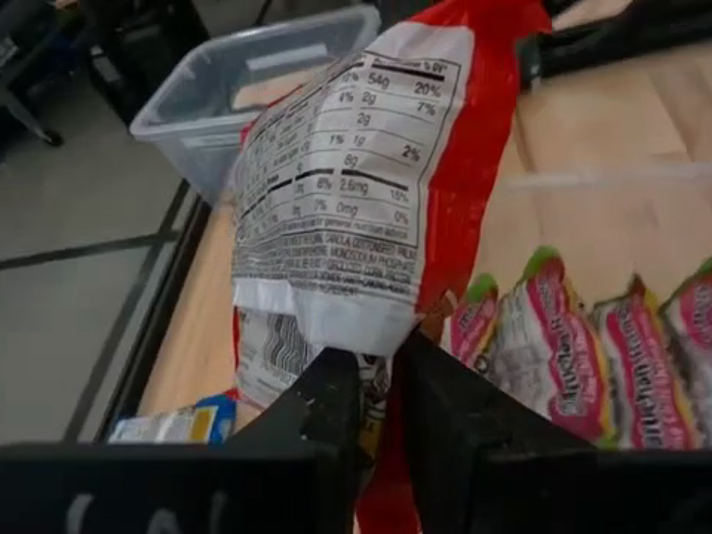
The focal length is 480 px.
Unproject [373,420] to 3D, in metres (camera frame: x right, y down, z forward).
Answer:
(0.003, 0.029, 0.092)

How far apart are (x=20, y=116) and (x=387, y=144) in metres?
3.879

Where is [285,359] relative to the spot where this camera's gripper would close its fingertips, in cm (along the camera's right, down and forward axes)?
(-2.3, 0.1, 0.1)

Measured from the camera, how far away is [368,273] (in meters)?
0.095

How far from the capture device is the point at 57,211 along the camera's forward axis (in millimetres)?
2639

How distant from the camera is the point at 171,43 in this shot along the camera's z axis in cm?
261.5

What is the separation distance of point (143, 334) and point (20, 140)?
3.887 m

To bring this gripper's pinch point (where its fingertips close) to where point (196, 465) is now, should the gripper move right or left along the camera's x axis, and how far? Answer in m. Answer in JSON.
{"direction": "left", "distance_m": 0.018}

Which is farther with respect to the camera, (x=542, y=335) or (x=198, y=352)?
(x=198, y=352)

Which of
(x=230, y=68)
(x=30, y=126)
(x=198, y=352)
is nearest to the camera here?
(x=198, y=352)

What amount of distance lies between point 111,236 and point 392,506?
8.260 feet

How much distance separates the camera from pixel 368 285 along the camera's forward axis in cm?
9.5

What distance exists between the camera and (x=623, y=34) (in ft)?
1.775

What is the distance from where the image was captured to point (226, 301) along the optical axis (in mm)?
506

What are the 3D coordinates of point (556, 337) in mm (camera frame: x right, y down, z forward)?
(112, 39, 270)

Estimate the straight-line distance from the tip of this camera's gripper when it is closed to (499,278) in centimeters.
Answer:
33.3

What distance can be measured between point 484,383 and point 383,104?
5.9cm

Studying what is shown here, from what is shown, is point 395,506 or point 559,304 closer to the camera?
point 395,506

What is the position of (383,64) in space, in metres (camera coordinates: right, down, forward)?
(0.006, -0.043, 0.103)

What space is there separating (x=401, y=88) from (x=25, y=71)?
4.113m

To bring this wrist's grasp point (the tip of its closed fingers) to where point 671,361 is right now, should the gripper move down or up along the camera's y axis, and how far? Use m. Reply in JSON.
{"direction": "down", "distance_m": 0.027}

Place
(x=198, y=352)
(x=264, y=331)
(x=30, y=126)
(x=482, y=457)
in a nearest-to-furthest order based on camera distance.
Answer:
(x=482, y=457)
(x=264, y=331)
(x=198, y=352)
(x=30, y=126)

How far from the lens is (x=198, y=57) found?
2.009ft

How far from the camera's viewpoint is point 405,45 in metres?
0.104

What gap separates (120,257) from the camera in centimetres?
217.7

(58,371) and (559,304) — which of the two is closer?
(559,304)

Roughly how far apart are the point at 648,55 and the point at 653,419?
485 mm
